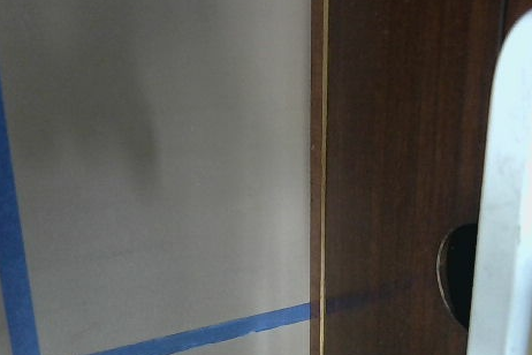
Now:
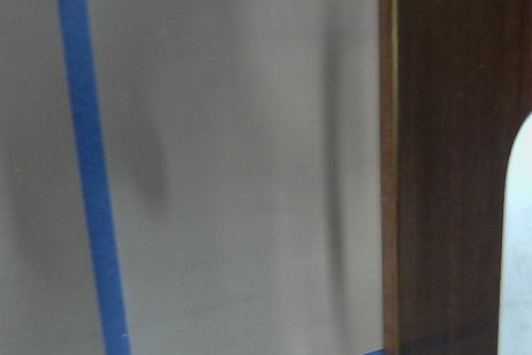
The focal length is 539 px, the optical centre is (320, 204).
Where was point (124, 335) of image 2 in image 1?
[24, 278]
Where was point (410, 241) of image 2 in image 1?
[335, 190]
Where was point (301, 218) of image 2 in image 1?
[223, 162]
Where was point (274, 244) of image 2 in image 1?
[193, 189]
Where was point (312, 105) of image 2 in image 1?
[237, 41]
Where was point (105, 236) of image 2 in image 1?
[0, 169]
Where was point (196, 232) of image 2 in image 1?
[105, 170]
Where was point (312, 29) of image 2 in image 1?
out of view
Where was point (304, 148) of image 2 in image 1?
[228, 87]
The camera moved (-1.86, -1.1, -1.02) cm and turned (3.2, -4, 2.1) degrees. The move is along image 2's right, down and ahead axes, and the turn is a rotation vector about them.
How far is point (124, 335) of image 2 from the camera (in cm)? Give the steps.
Same point in image 1: (24, 278)
Lens distortion: small
Without the rotation = (24, 278) rotated by (-3.2, 4, -2.1) degrees = (72, 316)
Disparity in x = 72 - 124 = -52 px
Pixels from centre = 72 - 320 = -248 px
Depth = (focal length · move right - pixels from centre · move ahead) / disparity = (539 · (-1.86) - (-248) · (-1.02)) / (-52) = (-1002.54 - 252.96) / (-52) = -1255.5 / (-52) = 24.1 cm
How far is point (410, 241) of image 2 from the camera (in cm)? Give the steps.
Same point in image 1: (335, 190)
Lens distortion: small
Without the rotation = (335, 190) rotated by (-3.2, 4, -2.1) degrees = (373, 219)
Disparity in x = 373 - 410 = -37 px
Pixels from centre = 373 - 320 = 53 px
Depth = (focal length · move right - pixels from centre · move ahead) / disparity = (539 · (-1.86) - 53 · (-1.02)) / (-37) = (-1002.54 - (-54.06)) / (-37) = -948.48 / (-37) = 25.6 cm
